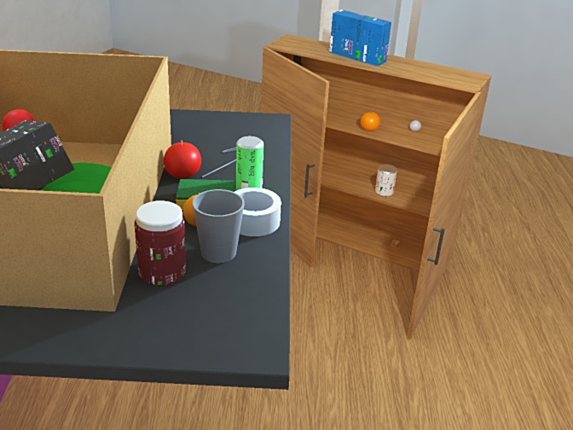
I want to know how far the box at (26, 156) is from the camera.
[a] 61.1 cm
[b] 218.6 cm
[c] 115.6 cm
c
what depth is the point at (152, 156) at
[a] 141.0 cm
[b] 73.2 cm
a
Estimate the camera's range to the point at (257, 359).
[a] 106.8 cm
[b] 226.1 cm
a
Of the jar at (160, 242) and the point at (69, 103), which sits deeper in the scene?
[a] the point at (69, 103)
[b] the jar at (160, 242)
a
Check whether the distance from the camera to the point at (42, 284) exceeds 230 cm.
[a] No
[b] Yes
a
How much is the distance from the point at (29, 304) to the jar at (160, 242)?
[a] 13.2 cm
[b] 4.1 cm
[c] 23.7 cm
[d] 7.3 cm
c
Is the point at (29, 304) less than 250 cm from the camera?
[a] Yes
[b] No
a
I'd like the distance from the camera to the point at (254, 216).
[a] 237.5 cm
[b] 425.6 cm
[c] 132.5 cm
c
